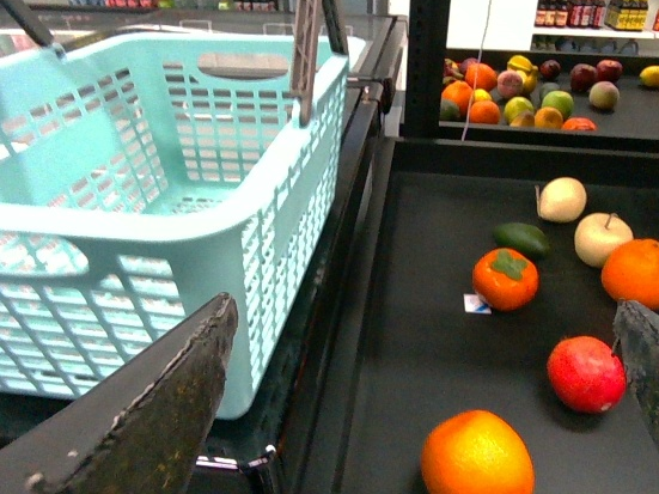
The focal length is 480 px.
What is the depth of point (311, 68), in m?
0.284
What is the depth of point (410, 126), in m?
0.984
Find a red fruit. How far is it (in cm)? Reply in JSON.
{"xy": [586, 373], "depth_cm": 49.5}
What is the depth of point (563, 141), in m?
1.021
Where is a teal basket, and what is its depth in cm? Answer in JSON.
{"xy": [156, 159], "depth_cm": 55.1}
